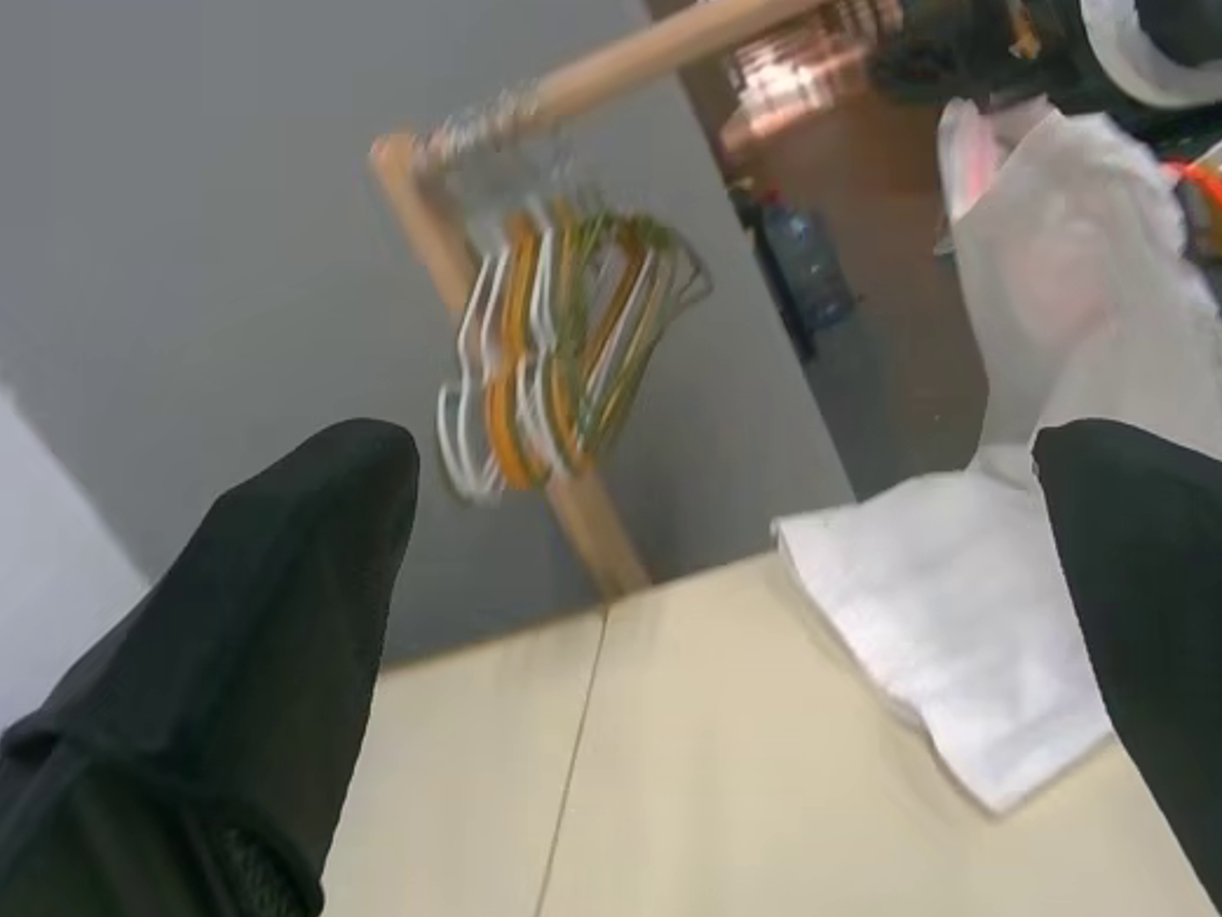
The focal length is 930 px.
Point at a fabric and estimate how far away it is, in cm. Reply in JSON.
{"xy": [165, 800], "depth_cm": 6.3}
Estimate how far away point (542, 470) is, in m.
0.491
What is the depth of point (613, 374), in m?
0.525
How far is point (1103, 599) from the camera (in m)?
0.090
